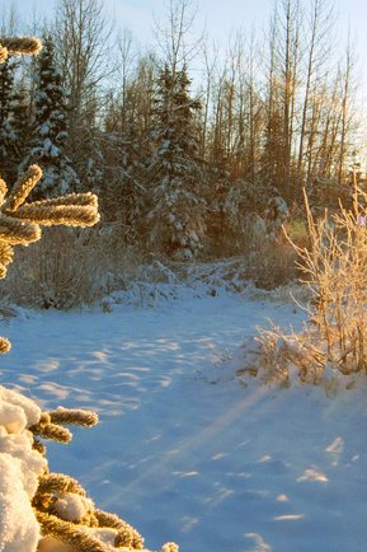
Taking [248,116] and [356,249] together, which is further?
[248,116]

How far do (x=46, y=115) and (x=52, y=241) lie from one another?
1050cm

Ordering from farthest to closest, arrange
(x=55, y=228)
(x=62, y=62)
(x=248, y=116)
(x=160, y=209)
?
(x=248, y=116) > (x=62, y=62) > (x=160, y=209) > (x=55, y=228)

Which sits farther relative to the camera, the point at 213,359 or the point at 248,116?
the point at 248,116

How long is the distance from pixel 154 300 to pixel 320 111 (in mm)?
21855

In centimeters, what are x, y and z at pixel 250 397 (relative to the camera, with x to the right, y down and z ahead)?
(56, 101, 542)

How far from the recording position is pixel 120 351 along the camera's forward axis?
7102 mm

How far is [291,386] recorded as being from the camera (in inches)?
218

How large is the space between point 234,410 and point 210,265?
10.1m

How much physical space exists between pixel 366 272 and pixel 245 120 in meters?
29.5

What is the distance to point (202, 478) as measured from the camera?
3.84 m

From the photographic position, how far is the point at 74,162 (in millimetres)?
21899

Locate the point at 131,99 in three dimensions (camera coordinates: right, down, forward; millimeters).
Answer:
(-2809, -9516, 33826)

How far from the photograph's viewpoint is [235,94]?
33260 mm

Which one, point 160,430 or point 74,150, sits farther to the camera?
point 74,150

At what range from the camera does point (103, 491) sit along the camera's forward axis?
3574mm

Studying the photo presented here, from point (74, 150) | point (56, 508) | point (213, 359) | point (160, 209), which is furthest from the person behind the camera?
point (74, 150)

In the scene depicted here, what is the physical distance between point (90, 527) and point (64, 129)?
20.3 meters

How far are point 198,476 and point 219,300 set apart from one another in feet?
26.6

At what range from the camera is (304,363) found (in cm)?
566

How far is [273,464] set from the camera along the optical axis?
4.09m

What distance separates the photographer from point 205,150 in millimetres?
28224

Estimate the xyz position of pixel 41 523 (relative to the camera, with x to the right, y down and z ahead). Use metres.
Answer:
(-0.22, 0.38, 1.01)
